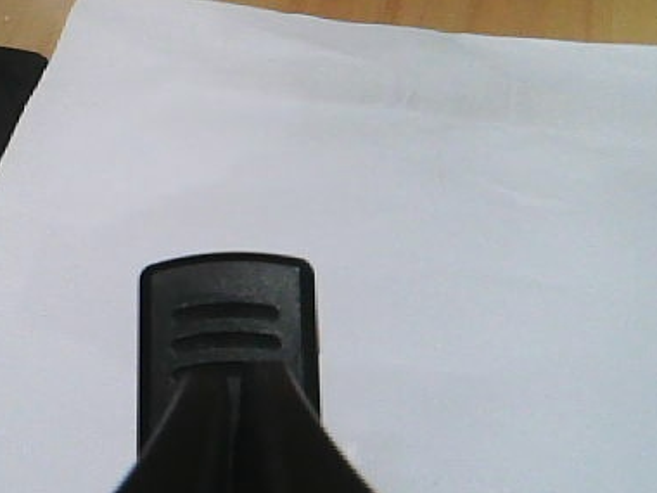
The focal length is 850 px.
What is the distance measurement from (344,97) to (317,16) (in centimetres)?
4.5

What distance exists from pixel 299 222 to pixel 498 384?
2.96 inches

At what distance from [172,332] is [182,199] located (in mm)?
124

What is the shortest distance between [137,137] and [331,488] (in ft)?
0.72

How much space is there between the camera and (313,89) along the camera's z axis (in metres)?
0.29

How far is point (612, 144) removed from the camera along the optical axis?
0.27 m

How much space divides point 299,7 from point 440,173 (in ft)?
0.31

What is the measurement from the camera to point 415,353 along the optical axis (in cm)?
23.6

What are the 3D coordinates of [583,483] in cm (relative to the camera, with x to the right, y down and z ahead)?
(6.0, 5.6, 21.6)

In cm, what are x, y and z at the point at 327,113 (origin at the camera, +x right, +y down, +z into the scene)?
(0.0, -4.5, 28.7)

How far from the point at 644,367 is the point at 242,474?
0.533 feet

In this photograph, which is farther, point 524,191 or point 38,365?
point 524,191

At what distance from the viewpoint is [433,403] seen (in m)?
0.23

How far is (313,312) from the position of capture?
0.16m

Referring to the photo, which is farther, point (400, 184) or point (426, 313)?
point (400, 184)

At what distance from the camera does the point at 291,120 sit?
0.940ft

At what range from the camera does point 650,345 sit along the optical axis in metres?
0.23

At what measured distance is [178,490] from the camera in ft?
0.27

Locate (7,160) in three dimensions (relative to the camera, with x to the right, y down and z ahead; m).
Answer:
(-0.109, -0.029, 0.281)

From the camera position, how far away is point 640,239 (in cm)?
25.3

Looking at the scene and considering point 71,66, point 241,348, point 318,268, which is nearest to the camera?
point 241,348

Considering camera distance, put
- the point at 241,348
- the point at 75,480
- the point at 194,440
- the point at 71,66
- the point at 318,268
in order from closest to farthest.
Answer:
the point at 194,440, the point at 241,348, the point at 75,480, the point at 318,268, the point at 71,66

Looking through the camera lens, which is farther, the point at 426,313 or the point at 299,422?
the point at 426,313
